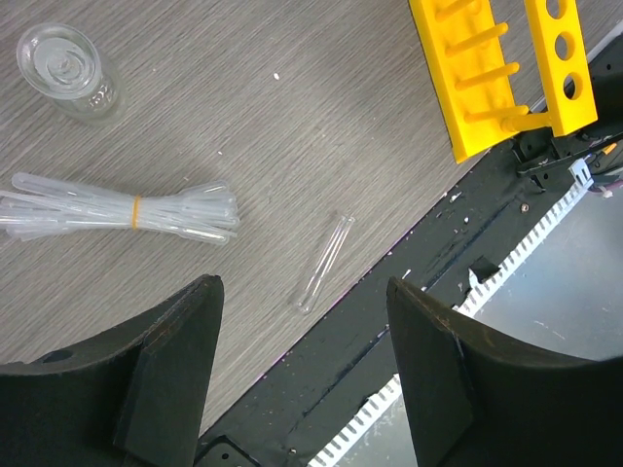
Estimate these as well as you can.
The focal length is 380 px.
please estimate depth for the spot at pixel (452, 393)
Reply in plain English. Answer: The camera is separated from the spot at pixel (452, 393) by 8 centimeters.
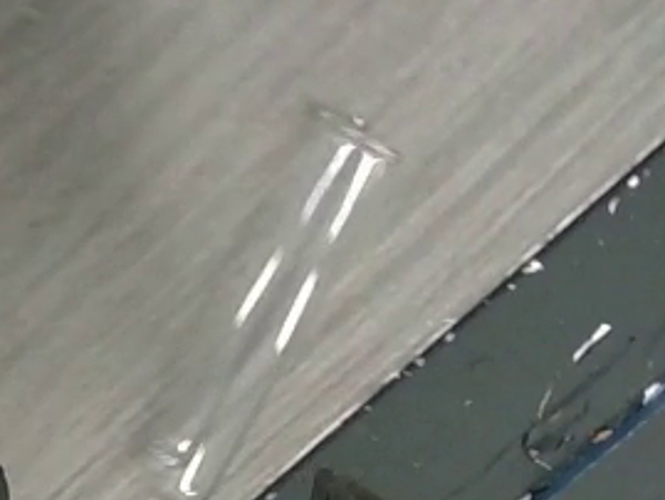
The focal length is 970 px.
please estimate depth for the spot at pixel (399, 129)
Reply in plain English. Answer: The camera is separated from the spot at pixel (399, 129) by 23 centimeters.
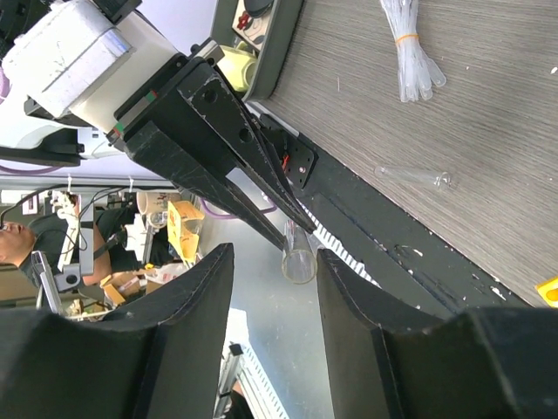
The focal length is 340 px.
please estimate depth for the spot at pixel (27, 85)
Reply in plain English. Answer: The camera is separated from the spot at pixel (27, 85) by 13 centimeters.
